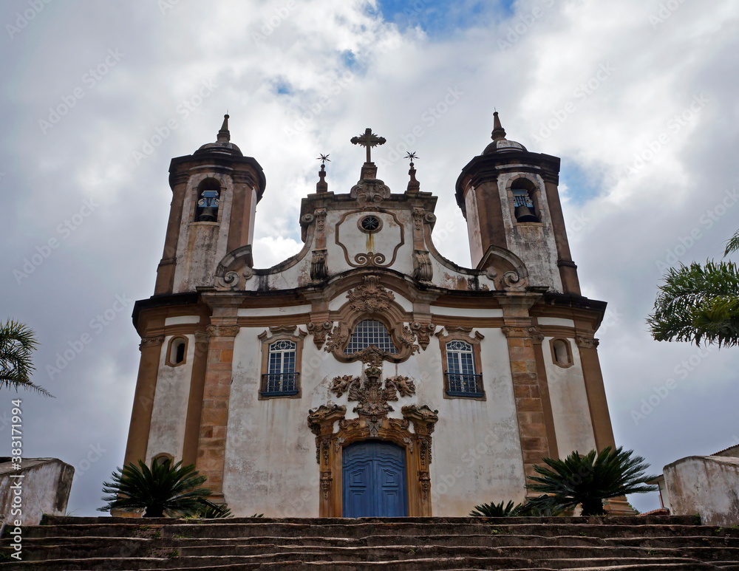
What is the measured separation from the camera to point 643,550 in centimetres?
765

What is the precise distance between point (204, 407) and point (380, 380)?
4.00m

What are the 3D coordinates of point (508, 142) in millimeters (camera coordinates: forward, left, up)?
(21219, -4453, 4559)

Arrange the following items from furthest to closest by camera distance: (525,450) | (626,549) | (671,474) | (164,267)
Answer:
(164,267), (525,450), (671,474), (626,549)

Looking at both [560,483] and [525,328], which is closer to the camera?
[560,483]

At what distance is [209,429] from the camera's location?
576 inches

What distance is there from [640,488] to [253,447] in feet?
25.9

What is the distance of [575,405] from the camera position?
15758 mm

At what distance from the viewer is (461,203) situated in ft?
72.0

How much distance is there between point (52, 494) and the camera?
28.7ft

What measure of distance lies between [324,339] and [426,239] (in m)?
4.18

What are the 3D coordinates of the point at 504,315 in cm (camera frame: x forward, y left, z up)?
(1633, -332, -73)

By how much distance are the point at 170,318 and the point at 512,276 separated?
876cm

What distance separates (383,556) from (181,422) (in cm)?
949

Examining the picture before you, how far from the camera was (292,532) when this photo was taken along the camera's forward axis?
8.10 meters

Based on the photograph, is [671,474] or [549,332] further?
[549,332]

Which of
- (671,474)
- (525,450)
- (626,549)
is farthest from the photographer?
(525,450)

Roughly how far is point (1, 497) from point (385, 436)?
8.14 meters

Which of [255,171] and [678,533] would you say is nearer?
[678,533]

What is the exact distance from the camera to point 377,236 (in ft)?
57.8

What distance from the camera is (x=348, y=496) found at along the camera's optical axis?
548 inches

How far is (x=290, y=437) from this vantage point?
14.5 metres

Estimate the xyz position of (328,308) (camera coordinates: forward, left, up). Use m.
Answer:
(15.95, 0.99, -0.55)
